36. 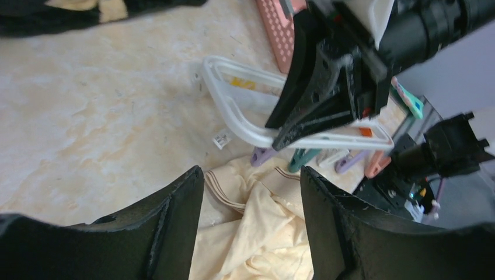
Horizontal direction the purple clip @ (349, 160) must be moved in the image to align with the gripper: left.
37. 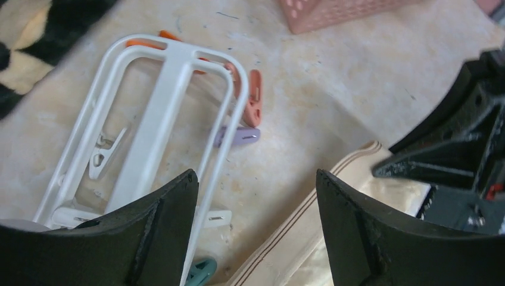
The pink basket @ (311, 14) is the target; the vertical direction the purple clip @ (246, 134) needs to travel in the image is up.
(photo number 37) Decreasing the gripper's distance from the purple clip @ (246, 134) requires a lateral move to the left.
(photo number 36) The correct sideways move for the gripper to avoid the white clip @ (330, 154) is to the left.
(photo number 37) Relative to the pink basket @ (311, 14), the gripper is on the left.
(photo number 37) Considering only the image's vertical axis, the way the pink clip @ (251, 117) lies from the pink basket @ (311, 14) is down.
